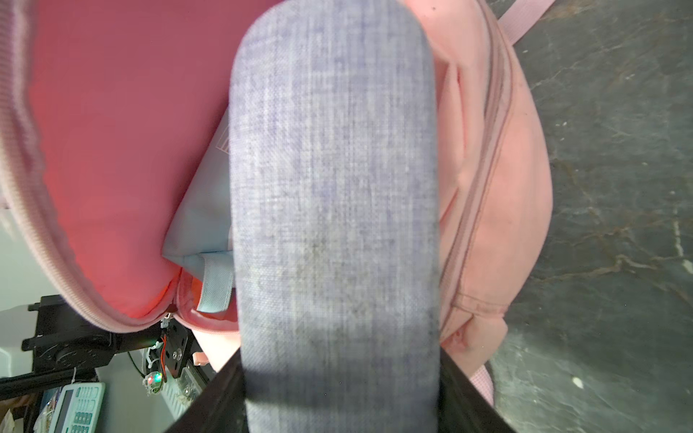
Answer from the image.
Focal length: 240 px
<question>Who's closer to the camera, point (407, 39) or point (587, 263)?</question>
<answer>Point (407, 39).</answer>
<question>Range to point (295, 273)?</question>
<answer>6.5 centimeters.</answer>
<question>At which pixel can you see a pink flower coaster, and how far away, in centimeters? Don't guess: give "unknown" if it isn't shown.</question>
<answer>unknown</answer>
